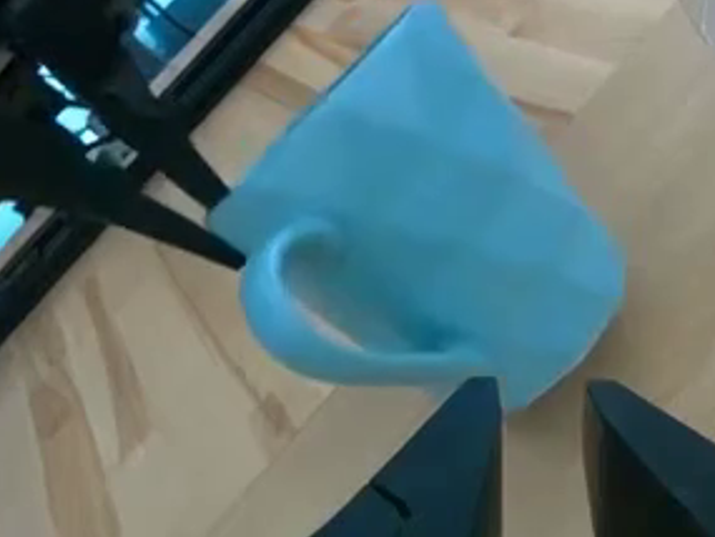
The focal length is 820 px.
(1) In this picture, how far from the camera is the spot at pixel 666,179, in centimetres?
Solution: 27.8 centimetres
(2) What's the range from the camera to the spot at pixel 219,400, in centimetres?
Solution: 47.3 centimetres
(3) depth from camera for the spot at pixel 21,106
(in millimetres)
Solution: 218 millimetres
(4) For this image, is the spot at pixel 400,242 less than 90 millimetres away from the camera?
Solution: no
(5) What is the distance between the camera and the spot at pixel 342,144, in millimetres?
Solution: 211 millimetres
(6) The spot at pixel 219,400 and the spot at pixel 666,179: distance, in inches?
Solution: 11.3 inches
